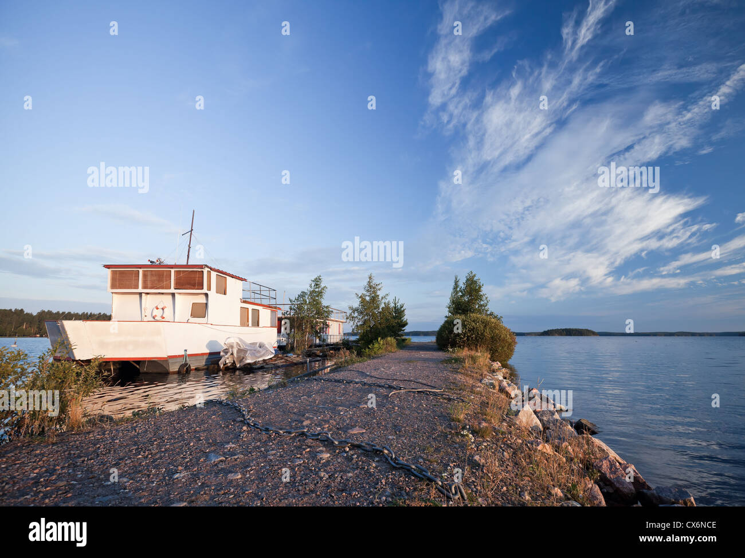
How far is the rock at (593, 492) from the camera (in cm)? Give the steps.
Edges: (586, 478), (599, 506)
Real span ≈ 37.8 cm
Span in pixels = √((599 − 586)² + (506 − 478)²) = 31 px
Focal length ≈ 340 px
Distance from the camera = focal length × real span ÷ span in pixels = 340 × 37.8 ÷ 31 = 414.6 cm
